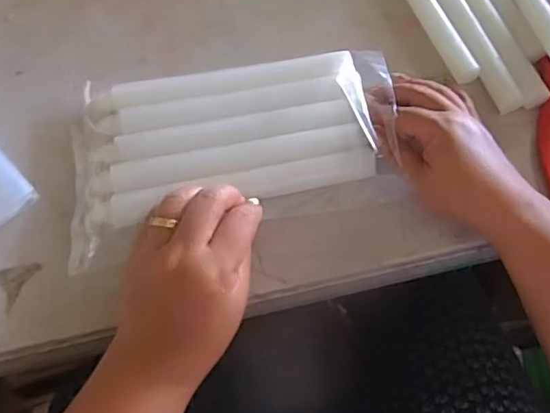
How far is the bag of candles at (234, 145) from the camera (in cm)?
38.1
